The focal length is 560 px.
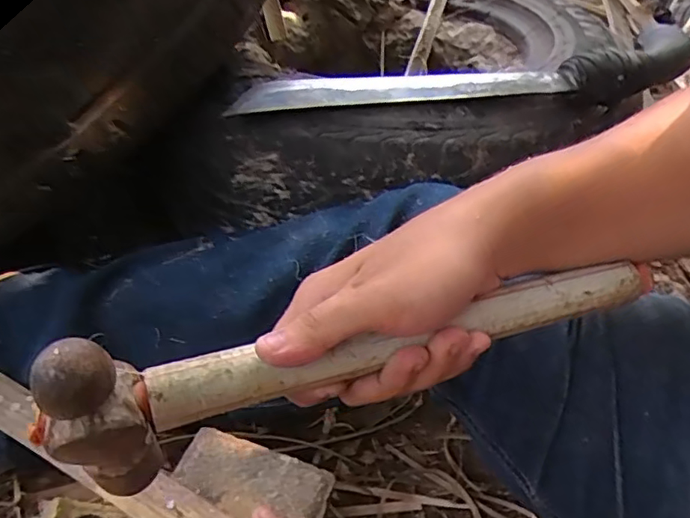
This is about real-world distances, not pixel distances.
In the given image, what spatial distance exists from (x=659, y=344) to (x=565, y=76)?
244 millimetres

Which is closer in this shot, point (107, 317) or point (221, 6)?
point (107, 317)

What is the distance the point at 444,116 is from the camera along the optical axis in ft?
1.479

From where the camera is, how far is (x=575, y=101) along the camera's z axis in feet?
1.555

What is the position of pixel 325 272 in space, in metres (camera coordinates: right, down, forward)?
(-0.009, 0.006, 0.263)

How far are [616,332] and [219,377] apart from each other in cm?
23.5

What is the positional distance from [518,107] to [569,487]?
29.4cm

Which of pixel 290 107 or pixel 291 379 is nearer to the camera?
pixel 291 379

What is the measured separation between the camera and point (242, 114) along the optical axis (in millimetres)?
446

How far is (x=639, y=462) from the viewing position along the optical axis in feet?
0.987

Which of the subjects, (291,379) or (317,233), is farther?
(317,233)

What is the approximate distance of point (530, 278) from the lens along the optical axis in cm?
28.8

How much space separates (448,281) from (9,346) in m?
0.320

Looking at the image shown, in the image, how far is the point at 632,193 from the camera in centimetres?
27.9

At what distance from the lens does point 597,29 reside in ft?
2.120

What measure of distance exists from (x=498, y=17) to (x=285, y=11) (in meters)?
0.292

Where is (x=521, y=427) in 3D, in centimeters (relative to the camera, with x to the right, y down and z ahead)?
(10.1, 9.7, 32.3)

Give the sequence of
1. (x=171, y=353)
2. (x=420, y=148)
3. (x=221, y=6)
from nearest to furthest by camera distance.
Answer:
(x=171, y=353)
(x=420, y=148)
(x=221, y=6)

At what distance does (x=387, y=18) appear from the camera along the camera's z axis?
81.3 cm

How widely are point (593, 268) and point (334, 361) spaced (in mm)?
150

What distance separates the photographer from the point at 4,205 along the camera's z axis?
0.404 m

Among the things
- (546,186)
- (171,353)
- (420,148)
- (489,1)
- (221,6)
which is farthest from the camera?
(489,1)

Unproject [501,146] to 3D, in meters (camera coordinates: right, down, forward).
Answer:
(0.128, -0.093, 0.462)
